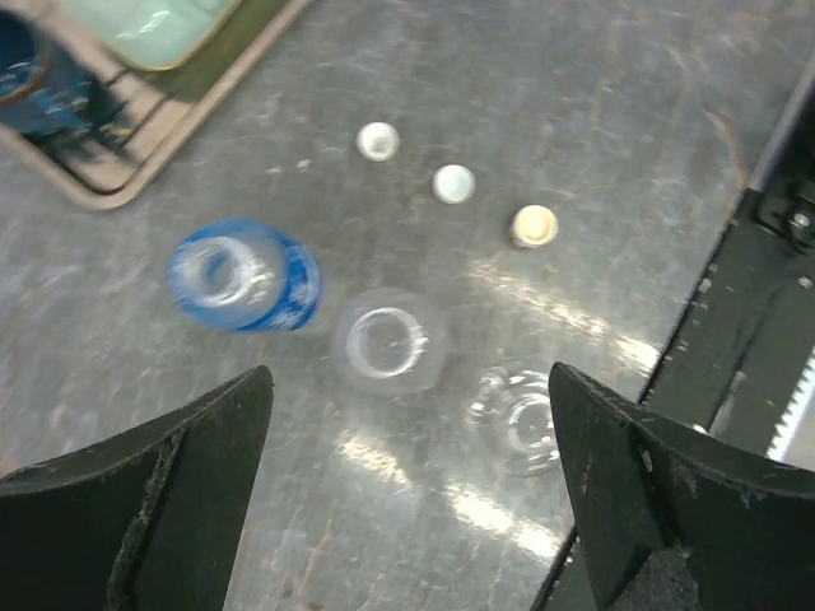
<question>If something is placed just right of the dark blue cup in the picture, is it on the side of the dark blue cup that faces the white cap at (536, 222)?</question>
<answer>yes</answer>
<question>If paint floods the photo upward from the bottom, does the white cap at (536, 222) stay clear of it longer than the dark blue cup?</question>
<answer>no</answer>
<question>After applying np.flipud to the image, which would appear lower, the dark blue cup or the white cap at (536, 222)?</question>
<answer>the dark blue cup</answer>
<question>With the camera looking straight north, which compass direction, east or west, leads from the dark blue cup toward the white cap at (536, 222)?</question>
<answer>east</answer>
